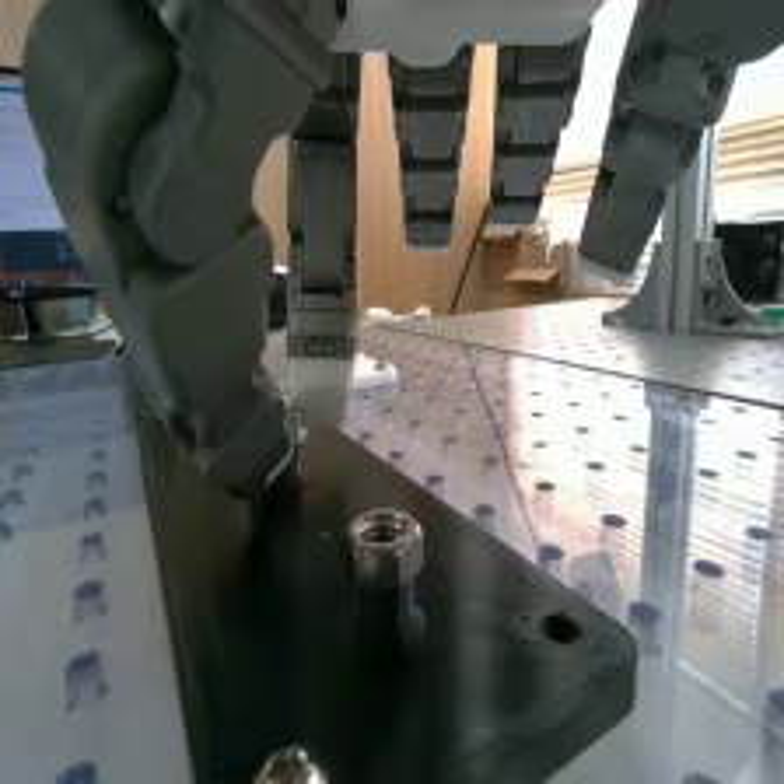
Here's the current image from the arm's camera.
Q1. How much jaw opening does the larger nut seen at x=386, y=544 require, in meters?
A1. 0.012 m

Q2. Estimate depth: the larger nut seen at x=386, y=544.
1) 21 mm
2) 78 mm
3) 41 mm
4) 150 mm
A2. 2) 78 mm

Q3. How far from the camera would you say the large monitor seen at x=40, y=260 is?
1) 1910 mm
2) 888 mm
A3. 2) 888 mm

